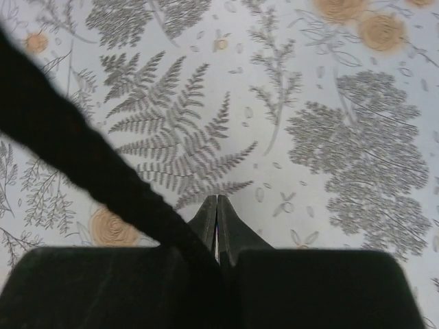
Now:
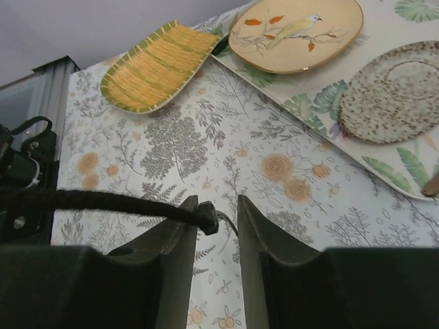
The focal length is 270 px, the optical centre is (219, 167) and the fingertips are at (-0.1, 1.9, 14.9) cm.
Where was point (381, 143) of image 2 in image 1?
out of view
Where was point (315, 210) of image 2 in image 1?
[418, 62]
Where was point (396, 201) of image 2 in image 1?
out of view
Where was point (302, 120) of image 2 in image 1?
out of view
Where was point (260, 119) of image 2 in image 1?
out of view
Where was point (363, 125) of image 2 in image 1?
out of view
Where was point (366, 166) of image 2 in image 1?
out of view
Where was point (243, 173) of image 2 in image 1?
[281, 16]
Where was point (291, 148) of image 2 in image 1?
out of view
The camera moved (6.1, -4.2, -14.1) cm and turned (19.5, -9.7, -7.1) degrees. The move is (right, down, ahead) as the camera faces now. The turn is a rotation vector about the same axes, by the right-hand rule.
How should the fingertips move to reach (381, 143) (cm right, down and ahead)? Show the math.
In image 1: out of view, so can't triangulate
Estimated depth: about 31.4 cm
Right of the camera: about 19.0 cm
Down from the camera: about -2.8 cm
From the fingertips = (right, down, depth) - fingertips = (19.0, -2.8, 31.4) - (-0.1, 1.9, 14.9) = (19.1, -4.7, 16.5) cm
Would the fingertips close on that exact spot? no
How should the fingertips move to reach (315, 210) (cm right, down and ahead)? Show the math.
In image 1: (418, 62)
Lens distortion: small
Corrected for the turn = (418, 62) rotated by (-19.5, 9.7, 7.1) degrees = (491, 181)
Shift in x = 491 - 315 = 176 px
Pixels from centre = 491 - 219 = 272 px
Depth = (focal length * move right - pixels from centre * move ahead) / shift = (270 * 6.1 - 272 * (-14.1)) / 176 = (1647 - (-3835.2)) / 176 = 5482.2 / 176 = 31.1 cm
Right of the camera = (x - centre x) * depth / focal length = (315 - 219) * 31.1 / 270 = 11.1 cm
Down from the camera = (y - centre y) * depth / focal length = (210 - 167) * 31.1 / 270 = 5.0 cm
From the fingertips = (right, down, depth) - fingertips = (11.1, 5.0, 31.1) - (-0.1, 1.9, 14.9) = (11.2, 3.1, 16.2) cm
Would the fingertips close on that exact spot? no
